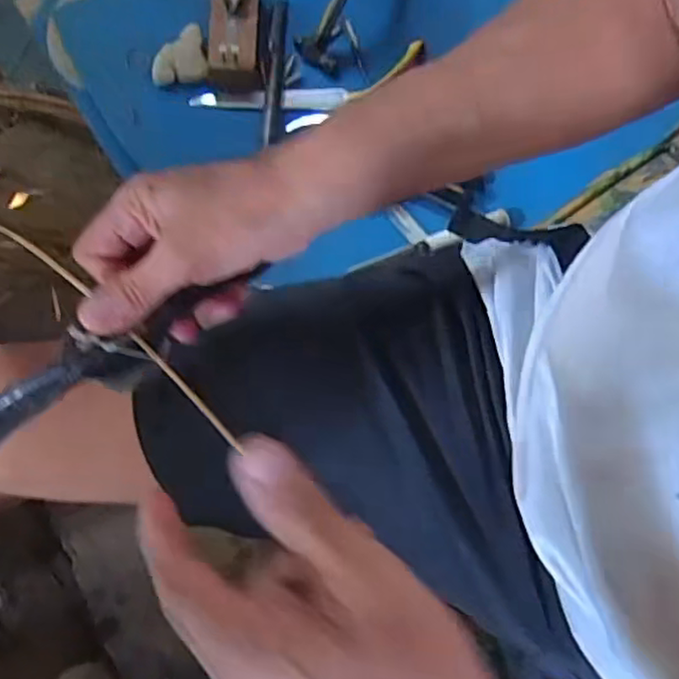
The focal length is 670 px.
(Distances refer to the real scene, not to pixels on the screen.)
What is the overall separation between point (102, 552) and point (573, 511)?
2.125 ft

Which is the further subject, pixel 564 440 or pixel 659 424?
pixel 564 440

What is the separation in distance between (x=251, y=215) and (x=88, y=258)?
94mm

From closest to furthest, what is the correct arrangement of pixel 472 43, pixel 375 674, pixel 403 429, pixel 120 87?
pixel 375 674 < pixel 472 43 < pixel 403 429 < pixel 120 87

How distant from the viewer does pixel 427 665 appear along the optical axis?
208mm

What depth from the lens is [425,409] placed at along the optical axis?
409mm

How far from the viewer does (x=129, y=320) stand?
33.9 centimetres

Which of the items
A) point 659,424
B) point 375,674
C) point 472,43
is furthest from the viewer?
point 472,43

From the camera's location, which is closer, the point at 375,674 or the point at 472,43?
the point at 375,674

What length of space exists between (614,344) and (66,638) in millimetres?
731

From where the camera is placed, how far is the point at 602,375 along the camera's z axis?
0.966ft

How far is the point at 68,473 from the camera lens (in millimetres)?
455

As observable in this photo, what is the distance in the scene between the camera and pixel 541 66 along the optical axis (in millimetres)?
338

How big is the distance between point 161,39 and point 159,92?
0.07 meters

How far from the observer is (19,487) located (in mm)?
472

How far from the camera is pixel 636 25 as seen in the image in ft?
1.10

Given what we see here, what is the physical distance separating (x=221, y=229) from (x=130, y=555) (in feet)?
2.00

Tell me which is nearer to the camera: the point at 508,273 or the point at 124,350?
the point at 124,350

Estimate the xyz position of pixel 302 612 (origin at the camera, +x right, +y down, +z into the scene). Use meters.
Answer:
(-0.014, 0.093, 0.230)

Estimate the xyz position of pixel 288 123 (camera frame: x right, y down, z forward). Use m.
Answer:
(-0.061, -0.247, 0.758)

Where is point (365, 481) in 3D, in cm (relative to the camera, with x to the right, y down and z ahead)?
(1.4, 8.5, 40.4)

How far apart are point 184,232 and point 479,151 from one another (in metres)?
0.16

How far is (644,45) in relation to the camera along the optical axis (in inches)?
13.35
